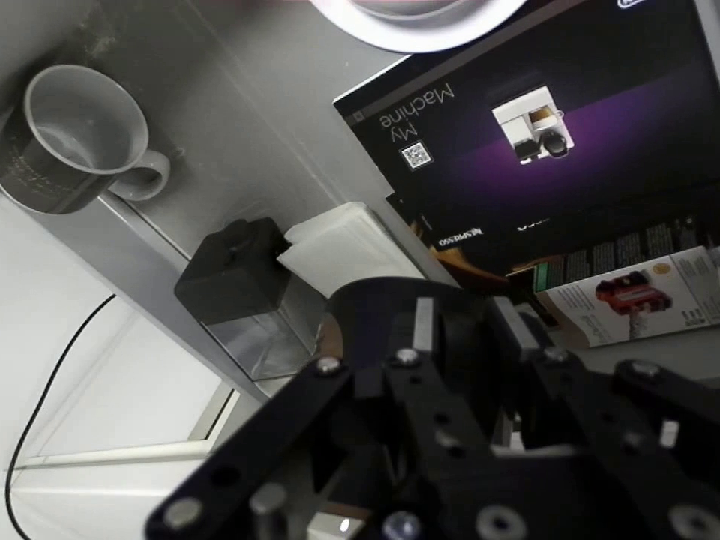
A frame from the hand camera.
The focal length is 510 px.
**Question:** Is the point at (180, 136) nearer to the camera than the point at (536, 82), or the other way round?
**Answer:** The point at (536, 82).

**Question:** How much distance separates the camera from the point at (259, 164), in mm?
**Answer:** 429mm.

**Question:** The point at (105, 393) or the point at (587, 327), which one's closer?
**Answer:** The point at (587, 327).

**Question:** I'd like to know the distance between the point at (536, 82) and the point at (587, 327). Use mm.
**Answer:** 190mm.

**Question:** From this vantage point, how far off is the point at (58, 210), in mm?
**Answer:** 437mm.

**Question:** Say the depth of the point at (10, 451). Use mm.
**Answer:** 940mm.

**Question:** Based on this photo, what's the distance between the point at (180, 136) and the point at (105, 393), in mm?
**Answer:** 639mm.

